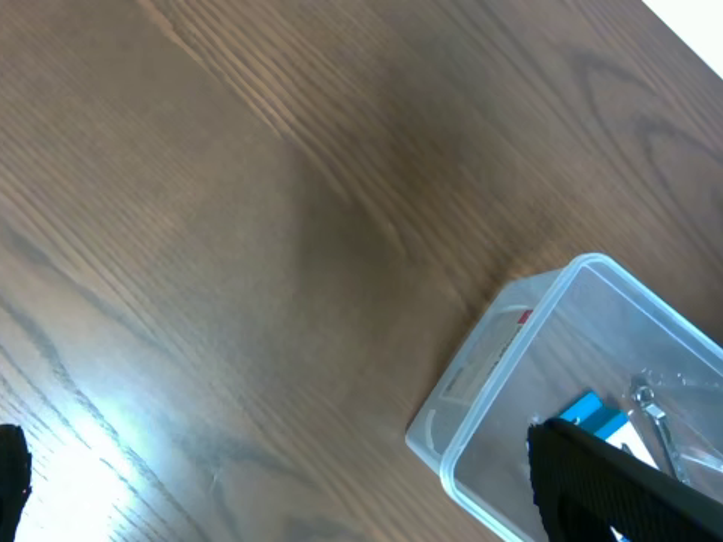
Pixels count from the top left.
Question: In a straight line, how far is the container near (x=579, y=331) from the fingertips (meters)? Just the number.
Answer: 0.402

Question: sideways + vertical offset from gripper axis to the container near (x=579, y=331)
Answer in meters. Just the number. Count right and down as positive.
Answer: [0.242, 0.157]

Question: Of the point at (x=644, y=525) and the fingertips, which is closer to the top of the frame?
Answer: the fingertips

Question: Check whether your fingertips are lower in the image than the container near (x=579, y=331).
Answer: yes

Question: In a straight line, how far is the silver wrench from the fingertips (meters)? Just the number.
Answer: 0.446

